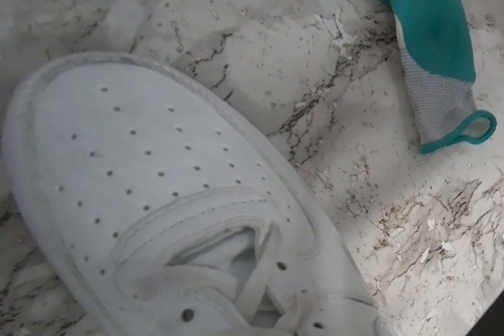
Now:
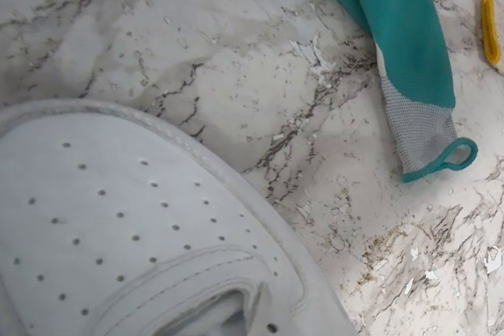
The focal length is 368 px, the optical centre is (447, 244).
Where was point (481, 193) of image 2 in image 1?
[501, 169]
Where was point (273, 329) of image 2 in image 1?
[281, 266]
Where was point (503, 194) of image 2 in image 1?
out of view
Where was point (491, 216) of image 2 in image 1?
out of view
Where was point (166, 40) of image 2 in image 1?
[200, 11]
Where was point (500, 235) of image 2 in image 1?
out of view
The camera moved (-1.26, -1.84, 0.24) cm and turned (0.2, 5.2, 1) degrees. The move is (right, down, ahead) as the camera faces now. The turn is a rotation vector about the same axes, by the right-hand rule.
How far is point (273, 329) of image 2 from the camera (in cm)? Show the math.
In image 1: (281, 266)
Lens distortion: small, but non-square pixels can throw off triangulation
Depth ≈ 12.6 cm
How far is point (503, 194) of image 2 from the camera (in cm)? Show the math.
In image 1: out of view, so can't triangulate
Depth ≈ 33.2 cm
